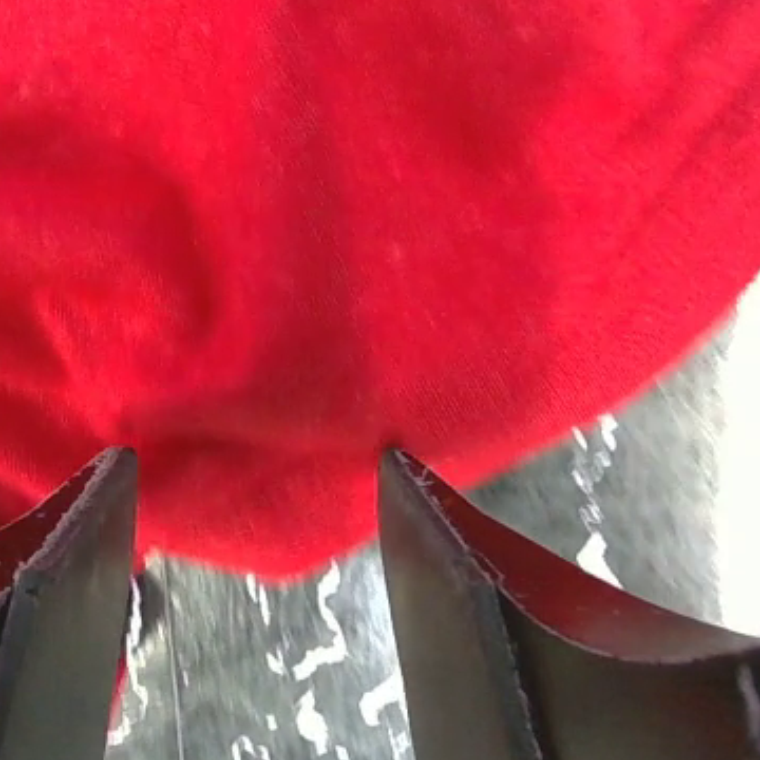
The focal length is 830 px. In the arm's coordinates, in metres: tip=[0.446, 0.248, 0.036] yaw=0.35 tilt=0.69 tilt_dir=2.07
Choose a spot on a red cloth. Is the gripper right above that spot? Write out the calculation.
Red cloth: at (258, 165)
Where the gripper would land: (262, 452)
Offset right in the image ≈ 0.001 m
Offset up in the image ≈ 0.054 m
Image right, in the arm's axes = (cos(yaw), sin(yaw)) = (cos(0.35), sin(0.35)) = (0.939, 0.343)
Image up, in the arm's axes = (-sin(yaw), cos(yaw)) = (-0.343, 0.939)
Move = offset right × image right + offset up × image up = 0.001 × (0.939, 0.343) + 0.054 × (-0.343, 0.939) = (-0.018, 0.051) m
New position = tip + move = (0.446, 0.248) + (-0.018, 0.051) = (0.428, 0.299) m
Length of the move = √((-0.018)² + 0.051²) = 0.054 m
Lined up (within 0.02 m)? 0.054 ≥ 0.02, so no
